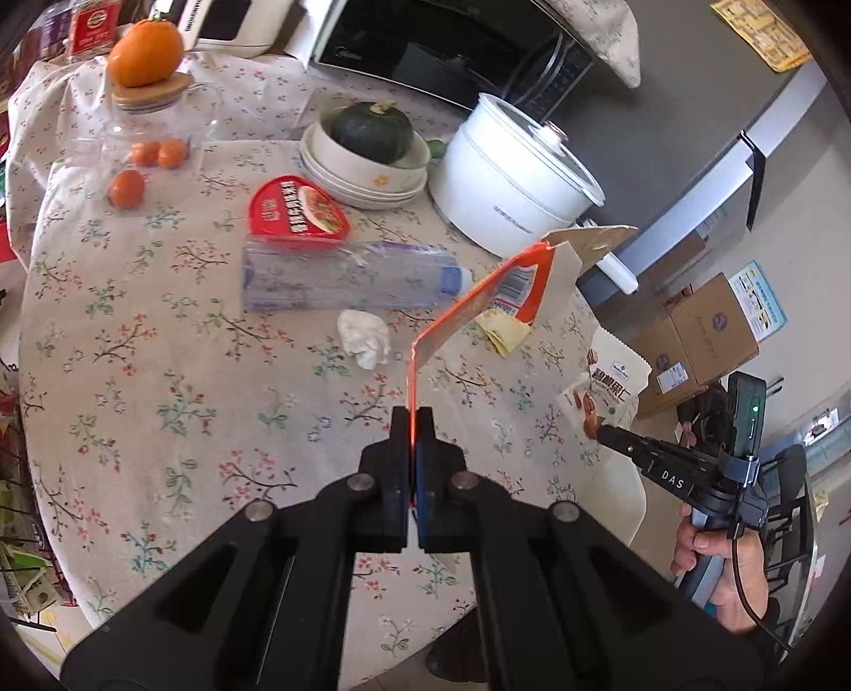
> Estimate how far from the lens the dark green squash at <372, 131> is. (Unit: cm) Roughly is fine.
31
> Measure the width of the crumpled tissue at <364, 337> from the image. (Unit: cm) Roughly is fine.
4
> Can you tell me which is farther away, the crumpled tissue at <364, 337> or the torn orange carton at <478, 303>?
crumpled tissue
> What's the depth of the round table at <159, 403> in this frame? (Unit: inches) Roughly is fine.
7
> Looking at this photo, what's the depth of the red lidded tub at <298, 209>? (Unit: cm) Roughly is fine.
30
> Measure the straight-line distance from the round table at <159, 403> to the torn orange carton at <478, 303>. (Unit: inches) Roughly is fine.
9
